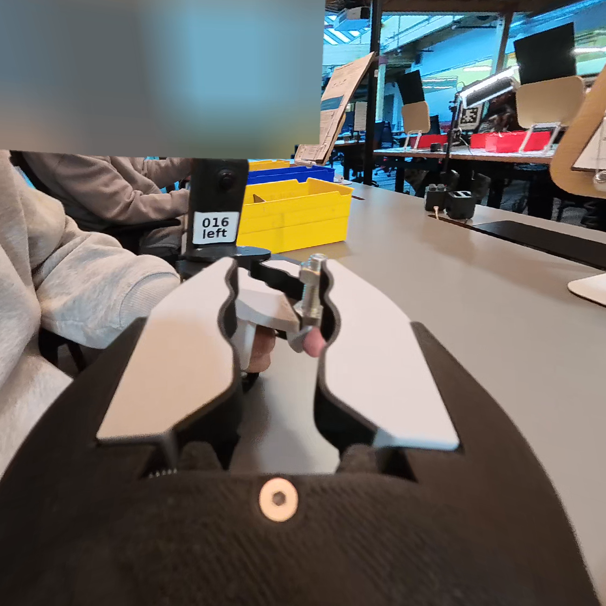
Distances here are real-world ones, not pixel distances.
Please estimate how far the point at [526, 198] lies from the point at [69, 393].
2.336 meters

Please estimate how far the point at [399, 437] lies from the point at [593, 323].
0.413 meters

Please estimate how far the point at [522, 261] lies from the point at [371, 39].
1.518 meters

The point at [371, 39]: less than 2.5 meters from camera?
yes

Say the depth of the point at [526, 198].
1.884 meters

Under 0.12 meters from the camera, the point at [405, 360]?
yes

